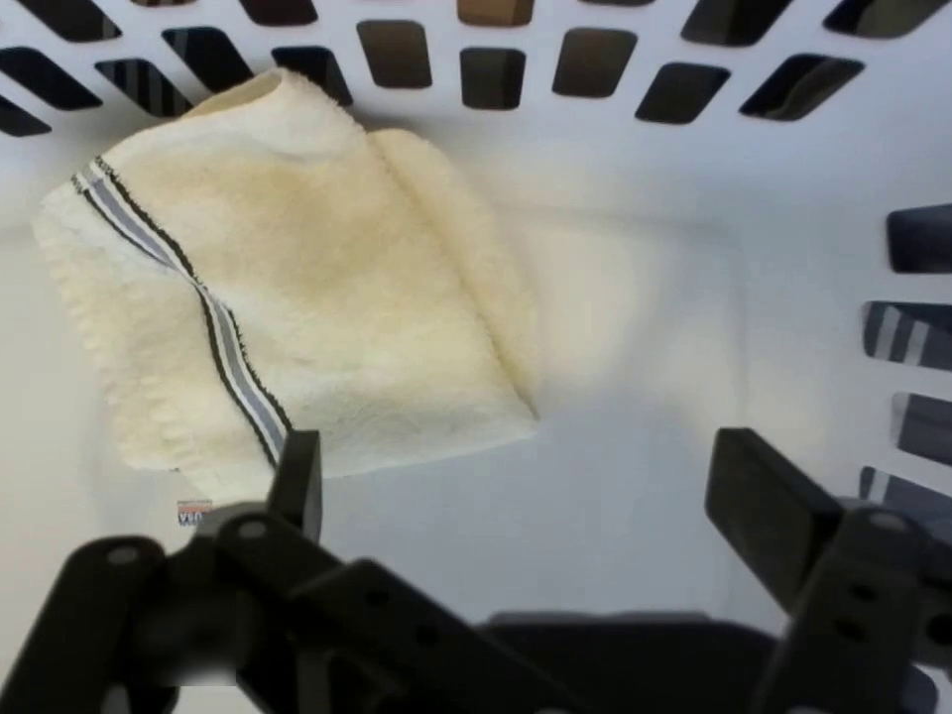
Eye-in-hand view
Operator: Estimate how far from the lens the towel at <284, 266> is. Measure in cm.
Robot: 27.8 centimetres.
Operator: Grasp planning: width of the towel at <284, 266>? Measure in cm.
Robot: 18.6 centimetres.
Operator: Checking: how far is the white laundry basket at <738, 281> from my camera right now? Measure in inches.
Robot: 11.7 inches.
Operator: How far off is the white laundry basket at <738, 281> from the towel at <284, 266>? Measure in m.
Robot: 0.183 metres.
